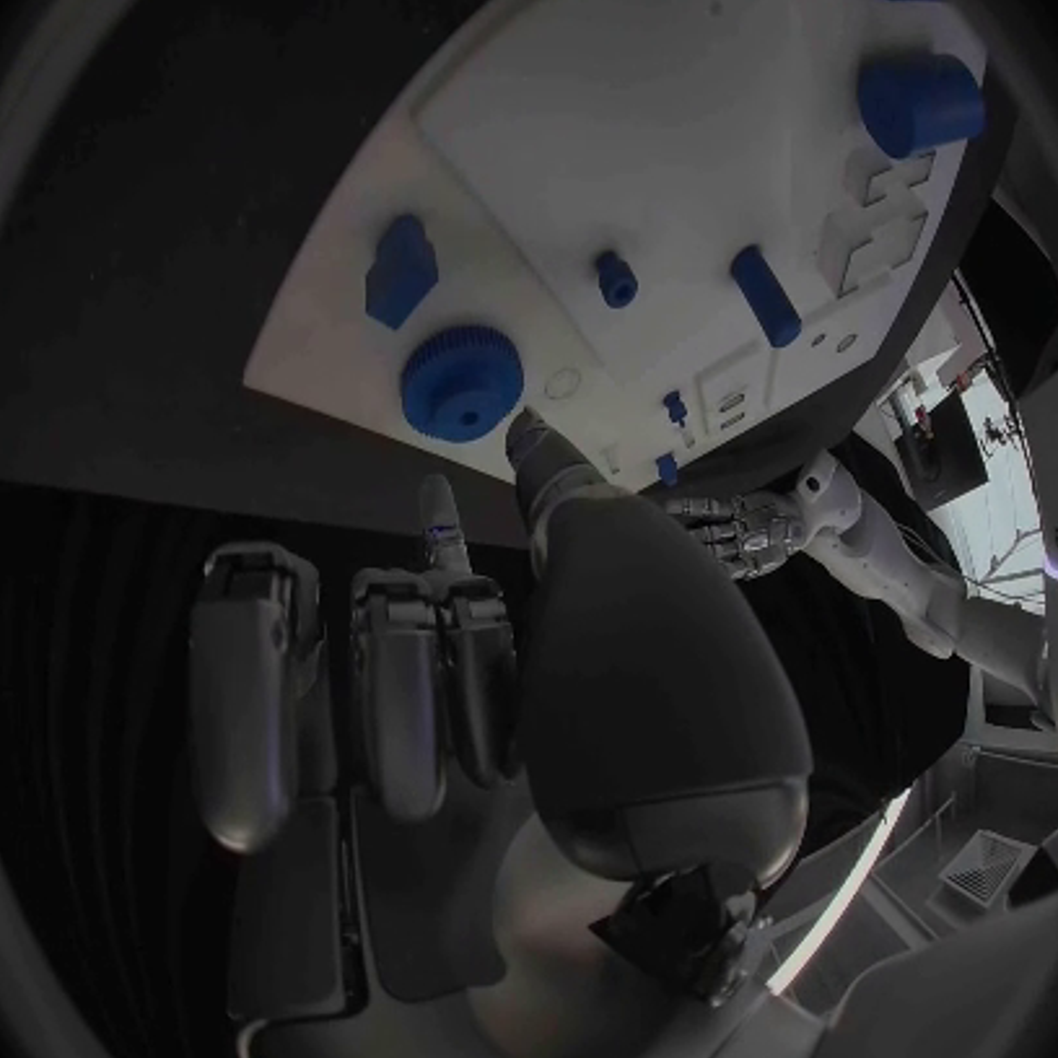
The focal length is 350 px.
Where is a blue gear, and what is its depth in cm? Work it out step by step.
Pixel: (460, 382)
Endpoints: (461, 328), (461, 442)
Apparent size = 442 - 328 = 114 px
Physical size ≈ 4.9 cm
Distance = focal length × physical size / apparent size = 350 × 4.9 / 114 = 15.0 cm
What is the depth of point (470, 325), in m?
0.140
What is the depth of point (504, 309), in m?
0.139
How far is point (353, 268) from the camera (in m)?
0.100
